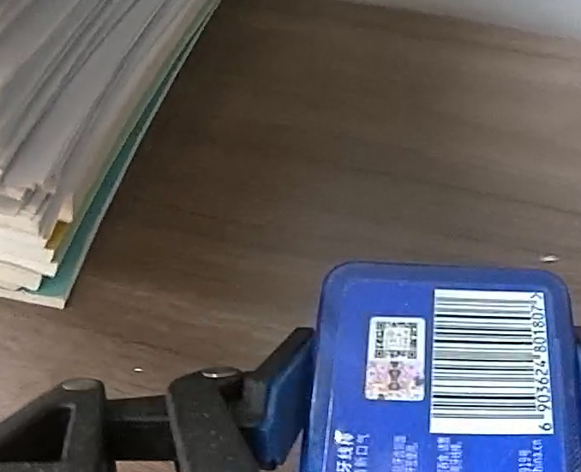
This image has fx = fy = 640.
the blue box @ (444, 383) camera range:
4.7 inches
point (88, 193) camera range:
9.6 inches
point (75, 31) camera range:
8.2 inches
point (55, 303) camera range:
9.5 inches
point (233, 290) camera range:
9.7 inches
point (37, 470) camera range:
3.0 inches
